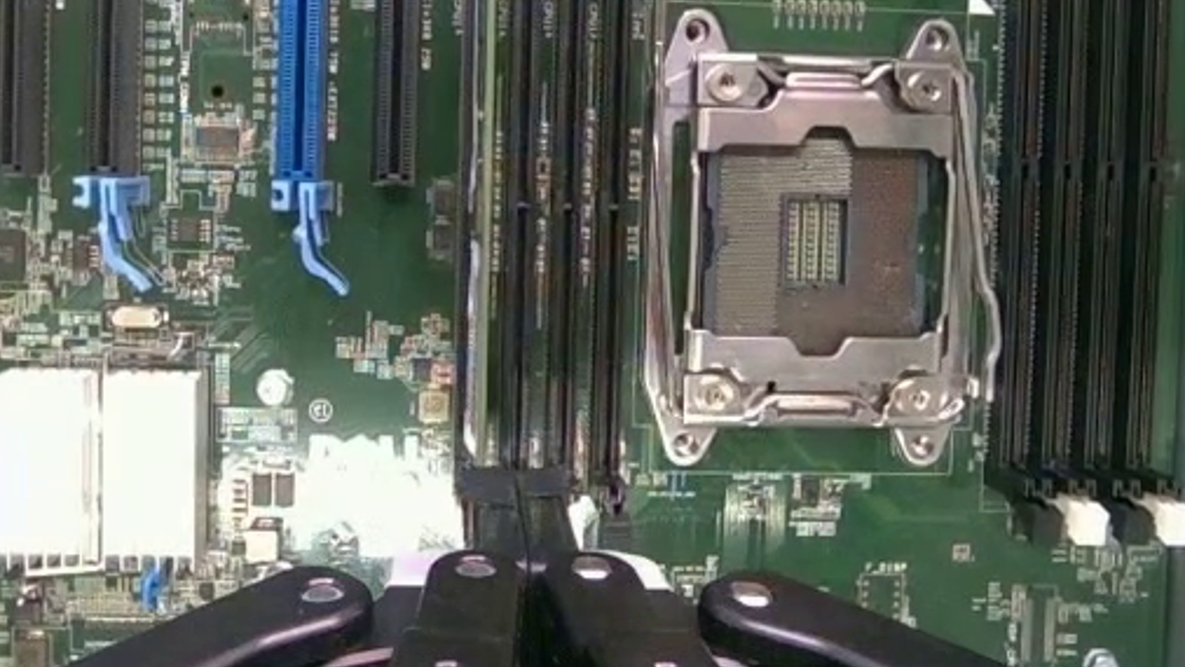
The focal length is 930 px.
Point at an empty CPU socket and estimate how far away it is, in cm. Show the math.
Pixel: (818, 237)
Edge pixels: (818, 423), (821, 56)
Size in pixels = sqrt((821 - 818)^2 + (423 - 56)^2) = 367 px
Real size ≈ 8.3 cm
Depth = focal length * real size / size in pixels = 930 * 8.3 / 367 = 21.0 cm
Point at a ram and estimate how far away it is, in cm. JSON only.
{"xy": [483, 150], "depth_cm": 20.5}
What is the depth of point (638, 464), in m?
0.21
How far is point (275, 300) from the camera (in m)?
0.21
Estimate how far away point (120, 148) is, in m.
0.20
